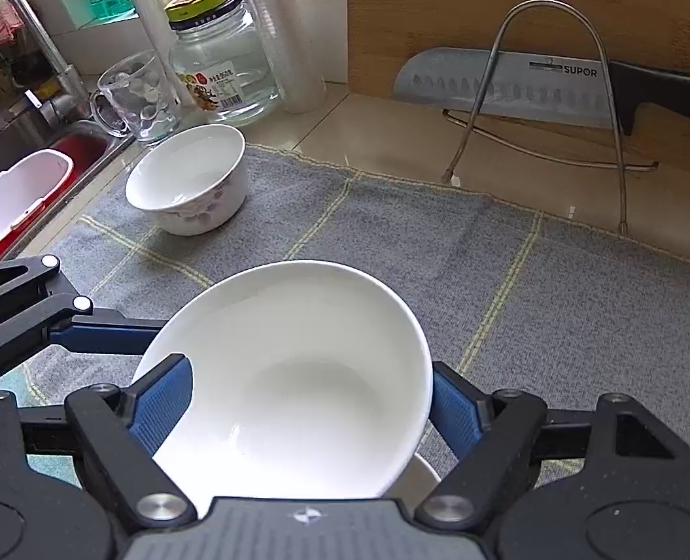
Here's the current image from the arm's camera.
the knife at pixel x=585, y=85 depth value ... 26.5 cm
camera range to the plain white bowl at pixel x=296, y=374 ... 16.8 cm
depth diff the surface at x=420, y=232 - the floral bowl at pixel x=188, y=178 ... -8.6 cm
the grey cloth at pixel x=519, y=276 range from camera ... 30.2 cm
